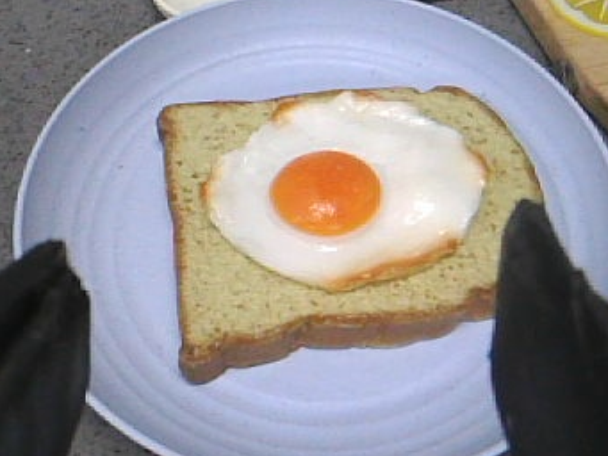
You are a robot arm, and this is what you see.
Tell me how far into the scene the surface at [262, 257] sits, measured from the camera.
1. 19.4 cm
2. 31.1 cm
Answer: 2. 31.1 cm
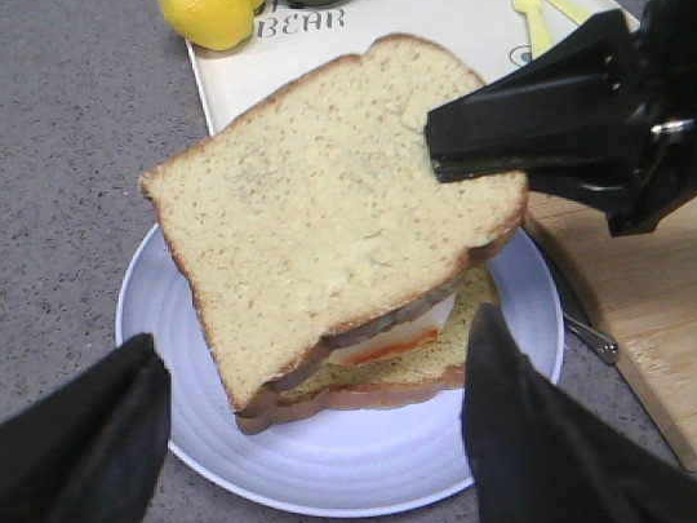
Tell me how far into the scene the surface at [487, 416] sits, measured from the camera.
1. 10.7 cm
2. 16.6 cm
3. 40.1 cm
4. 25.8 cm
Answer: 1. 10.7 cm
